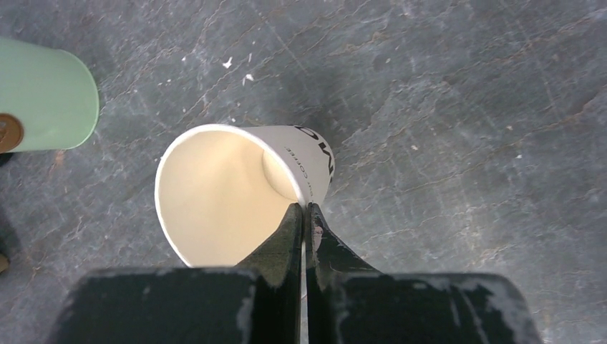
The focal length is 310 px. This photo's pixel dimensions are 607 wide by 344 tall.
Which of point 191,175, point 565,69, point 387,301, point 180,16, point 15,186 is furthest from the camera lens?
point 15,186

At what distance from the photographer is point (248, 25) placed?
27.6 cm

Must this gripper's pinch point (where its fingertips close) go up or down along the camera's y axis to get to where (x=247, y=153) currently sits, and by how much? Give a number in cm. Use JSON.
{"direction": "up", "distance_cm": 3.2}

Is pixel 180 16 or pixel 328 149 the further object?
pixel 180 16

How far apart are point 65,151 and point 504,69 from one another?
44.0 centimetres

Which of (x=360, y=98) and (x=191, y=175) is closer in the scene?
(x=191, y=175)

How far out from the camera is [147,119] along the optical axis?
0.314m

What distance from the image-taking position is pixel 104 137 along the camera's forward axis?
32.9 centimetres

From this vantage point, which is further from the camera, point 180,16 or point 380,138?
point 180,16

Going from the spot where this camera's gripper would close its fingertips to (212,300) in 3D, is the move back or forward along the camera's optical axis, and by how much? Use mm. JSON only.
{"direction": "back", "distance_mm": 118}

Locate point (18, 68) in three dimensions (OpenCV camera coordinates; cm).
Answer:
(-24.4, -8.8, 25.8)

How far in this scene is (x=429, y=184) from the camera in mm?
261

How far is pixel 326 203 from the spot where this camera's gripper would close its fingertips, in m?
0.135

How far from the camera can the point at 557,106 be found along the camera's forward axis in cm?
23.2

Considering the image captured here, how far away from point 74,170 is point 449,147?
389 millimetres

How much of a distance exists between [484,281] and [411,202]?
24.4 centimetres

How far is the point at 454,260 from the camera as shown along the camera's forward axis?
264 millimetres

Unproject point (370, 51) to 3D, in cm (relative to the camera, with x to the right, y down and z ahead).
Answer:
(5.1, -10.0, 25.6)

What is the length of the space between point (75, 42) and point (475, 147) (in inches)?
15.84

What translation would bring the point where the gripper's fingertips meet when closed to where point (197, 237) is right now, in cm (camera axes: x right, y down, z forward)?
(-5.9, 1.7, 2.0)

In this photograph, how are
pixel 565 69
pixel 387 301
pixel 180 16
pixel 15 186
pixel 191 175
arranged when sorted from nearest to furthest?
pixel 387 301 < pixel 191 175 < pixel 565 69 < pixel 180 16 < pixel 15 186

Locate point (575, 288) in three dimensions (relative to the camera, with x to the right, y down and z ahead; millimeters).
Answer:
(214, 93, 246)

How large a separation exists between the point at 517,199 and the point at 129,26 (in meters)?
0.388

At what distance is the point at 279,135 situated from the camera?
6.45 inches

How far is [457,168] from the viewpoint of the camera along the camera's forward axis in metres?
0.254

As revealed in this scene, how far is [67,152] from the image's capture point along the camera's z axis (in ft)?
1.126

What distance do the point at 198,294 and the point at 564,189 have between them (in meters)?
0.295
